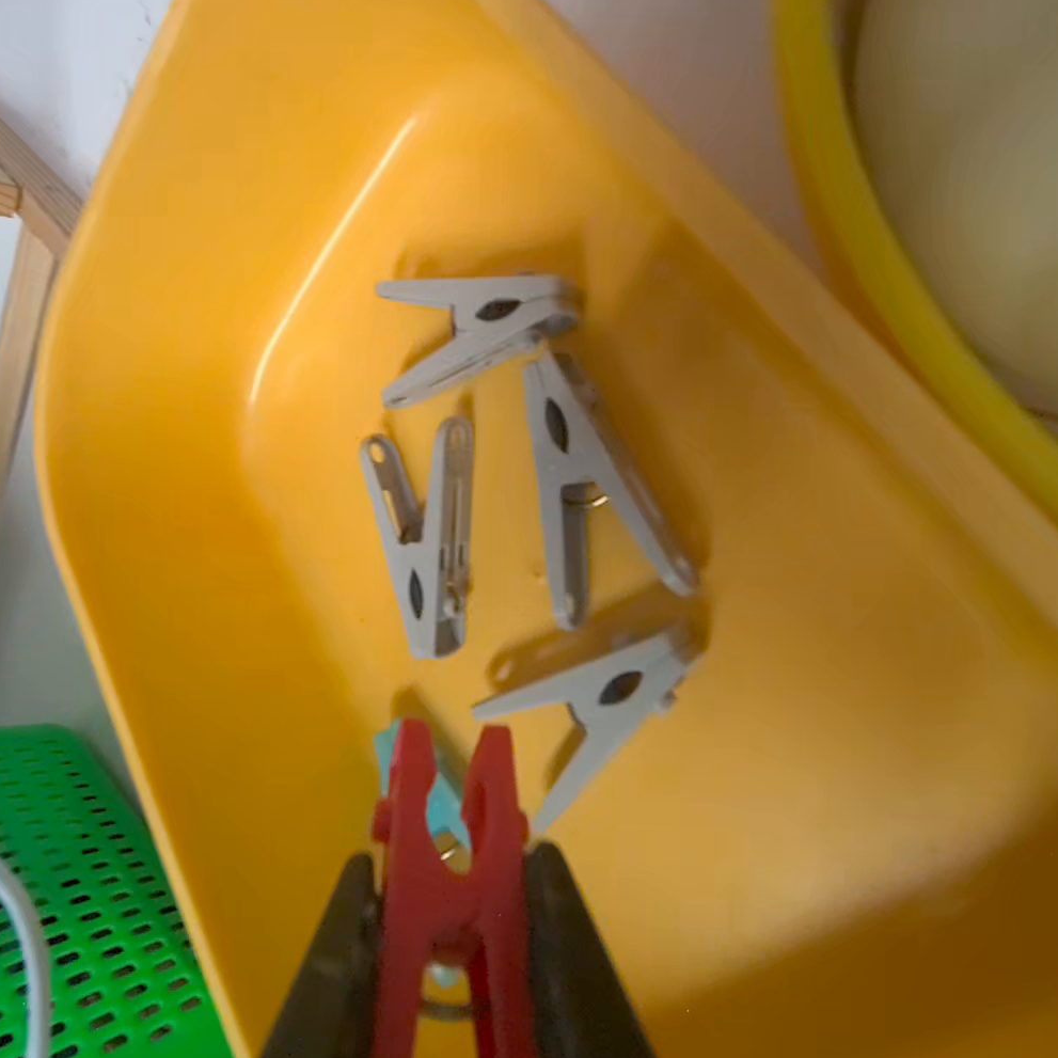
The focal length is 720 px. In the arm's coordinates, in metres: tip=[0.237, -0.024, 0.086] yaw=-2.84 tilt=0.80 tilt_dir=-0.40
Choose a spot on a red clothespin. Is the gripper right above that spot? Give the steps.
Red clothespin: pixel (416, 783)
Spot straight below the gripper: (664, 736)
Offset right in the image: about -0.005 m
Offset up in the image: about 0.011 m (measured parallel to the ground, though from here the point appears below the landing spot)
Image right, in the arm's axes = (cos(yaw), sin(yaw)) = (cos(-2.84), sin(-2.84)) = (-0.955, -0.297)
Image up, in the arm's axes = (-sin(yaw), cos(yaw)) = (0.297, -0.955)
Move = offset right * image right + offset up * image up = -0.005 * (-0.955, -0.297) + 0.011 * (0.297, -0.955) = (0.008, -0.009) m
Goal = tip + move = (0.237, -0.024) + (0.008, -0.009) = (0.245, -0.033) m
Length of the move = sqrt(0.008^2 + (-0.009)^2) = 0.012 m
Lined up (within 0.02 m)? 0.012 < 0.02, so yes
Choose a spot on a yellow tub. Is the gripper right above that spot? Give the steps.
Yellow tub: pixel (855, 728)
Spot straight below the gripper: (664, 736)
Offset right in the image: about 0.035 m
Offset up in the image: about 0.008 m
Image right, in the arm's axes = (cos(yaw), sin(yaw)) = (cos(-2.84), sin(-2.84)) = (-0.955, -0.297)
Image up, in the arm's axes = (-sin(yaw), cos(yaw)) = (0.297, -0.955)
Move = offset right * image right + offset up * image up = 0.035 * (-0.955, -0.297) + 0.008 * (0.297, -0.955) = (-0.031, -0.018) m
Goal = tip + move = (0.237, -0.024) + (-0.031, -0.018) = (0.206, -0.042) m
Length of the move = sqrt((-0.031)^2 + (-0.018)^2) = 0.036 m
Lined up (within 0.02 m)? 0.036 >= 0.02, so no
